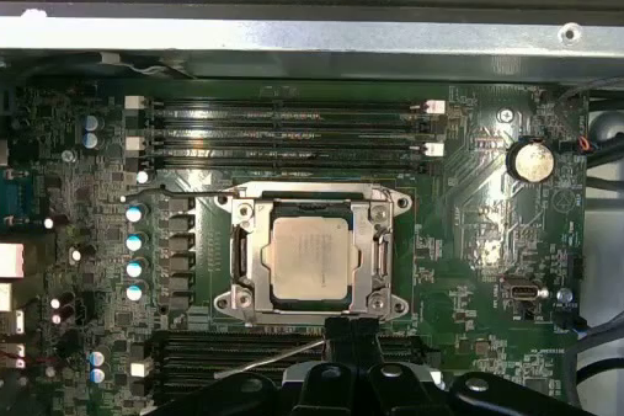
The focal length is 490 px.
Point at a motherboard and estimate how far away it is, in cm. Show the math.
Position in the image: (216, 216)
Edge pixels: (22, 257), (581, 266)
Apparent size = √((581 − 22)² + (266 − 257)²) = 559 px
True size ≈ 28.1 cm
Distance = focal length × true size / apparent size = 490 × 28.1 / 559 = 24.6 cm
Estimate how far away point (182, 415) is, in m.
0.096
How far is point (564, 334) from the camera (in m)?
0.259
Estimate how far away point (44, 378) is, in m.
0.262
